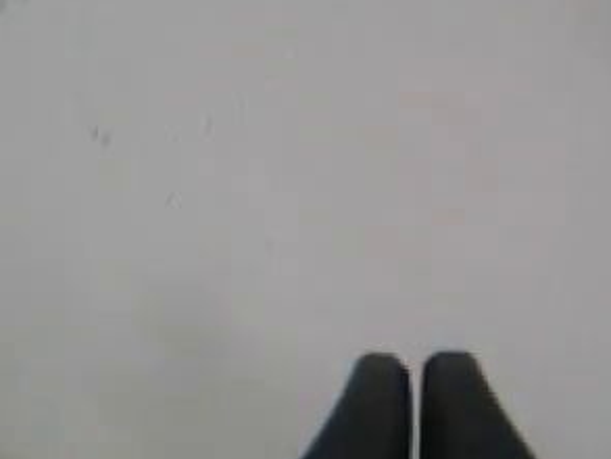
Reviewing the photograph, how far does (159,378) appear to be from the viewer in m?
0.859

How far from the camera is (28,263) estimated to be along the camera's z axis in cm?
88.1

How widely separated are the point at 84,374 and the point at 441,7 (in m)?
0.441

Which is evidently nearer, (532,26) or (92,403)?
(532,26)

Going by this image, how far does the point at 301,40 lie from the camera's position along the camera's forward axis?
2.354ft

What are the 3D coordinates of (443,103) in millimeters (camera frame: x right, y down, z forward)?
(92, -85, 683)

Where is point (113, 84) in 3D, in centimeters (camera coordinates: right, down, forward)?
(-14.3, -11.0, 79.4)

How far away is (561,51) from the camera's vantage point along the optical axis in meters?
0.639

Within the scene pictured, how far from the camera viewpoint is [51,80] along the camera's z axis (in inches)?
32.19

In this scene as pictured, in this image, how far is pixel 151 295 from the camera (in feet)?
2.741

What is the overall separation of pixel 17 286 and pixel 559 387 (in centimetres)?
45.6

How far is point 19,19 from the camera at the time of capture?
814 mm

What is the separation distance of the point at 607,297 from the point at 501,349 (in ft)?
0.284

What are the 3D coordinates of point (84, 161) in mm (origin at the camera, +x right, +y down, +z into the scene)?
(-170, -54, 825)

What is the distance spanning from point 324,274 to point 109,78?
0.221m

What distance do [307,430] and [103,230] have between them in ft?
0.734

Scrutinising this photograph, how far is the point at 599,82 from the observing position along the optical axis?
0.633 meters

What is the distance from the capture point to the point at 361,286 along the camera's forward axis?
0.749m

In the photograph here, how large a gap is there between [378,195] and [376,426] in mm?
628

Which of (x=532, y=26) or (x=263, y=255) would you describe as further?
(x=263, y=255)

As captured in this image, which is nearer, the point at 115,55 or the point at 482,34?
the point at 482,34
